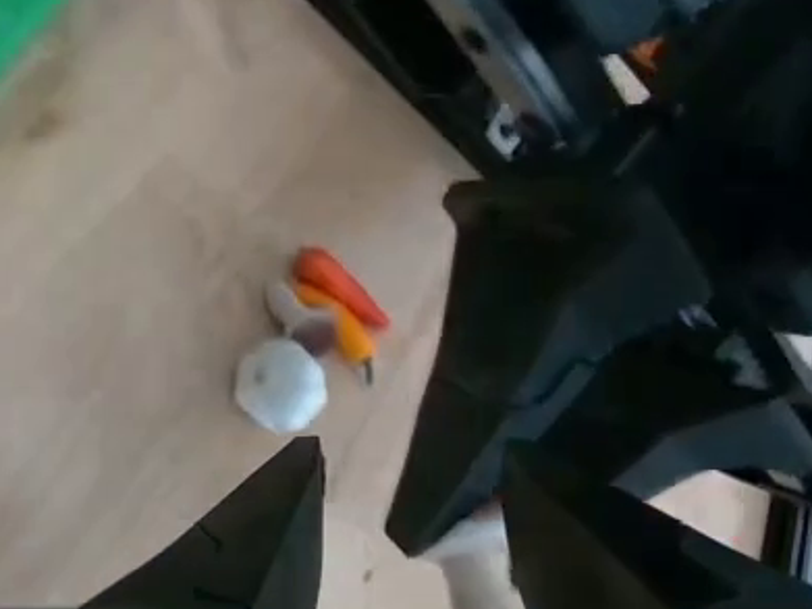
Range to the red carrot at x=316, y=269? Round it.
Its depth is about 29cm.
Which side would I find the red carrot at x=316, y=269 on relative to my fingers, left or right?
Easy: left.
